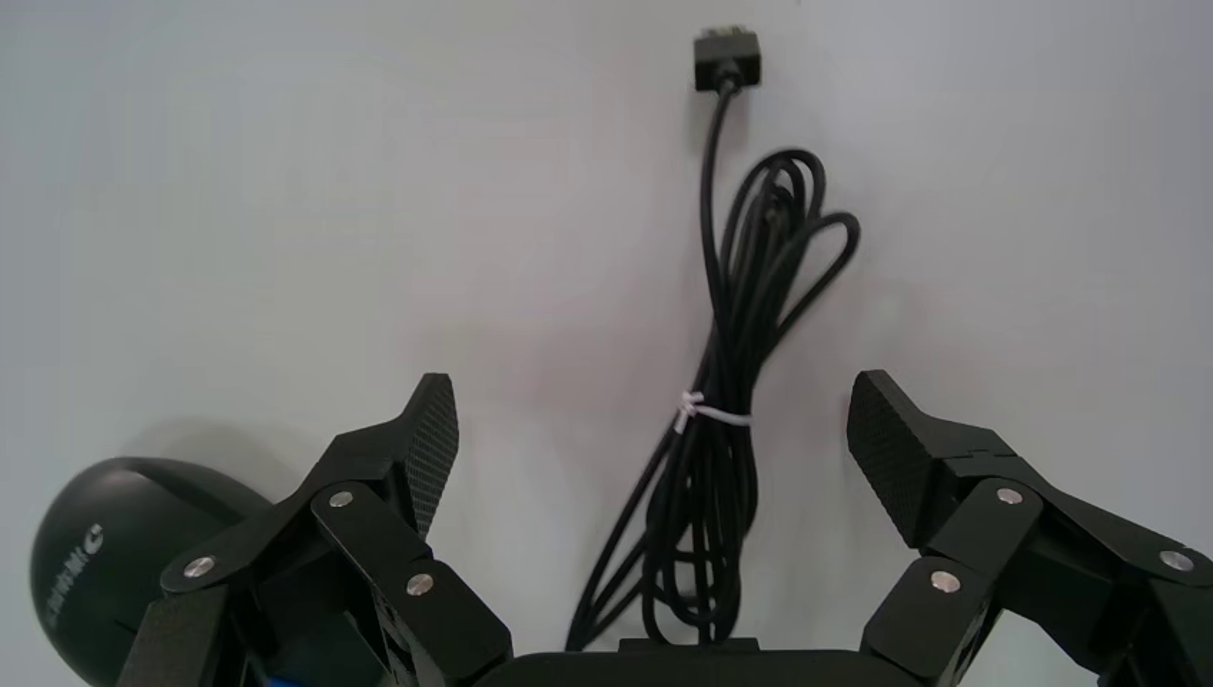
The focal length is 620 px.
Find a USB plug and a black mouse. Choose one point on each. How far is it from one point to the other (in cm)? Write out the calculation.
USB plug: at (724, 62), depth ≈ 16.1 cm
Black mouse: at (87, 558), depth ≈ 17.9 cm
Gap in the image plane ≈ 22.6 cm
Depth gap = 17.9 - 16.1 = 1.8 cm
Straight-line distance = sqrt(gap in the image plane^2 + depth gap^2) = sqrt(22.6^2 + 1.8^2) = 22.7 cm
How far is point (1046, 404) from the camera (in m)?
0.159
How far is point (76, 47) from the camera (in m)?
0.223
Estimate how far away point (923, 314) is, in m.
0.165
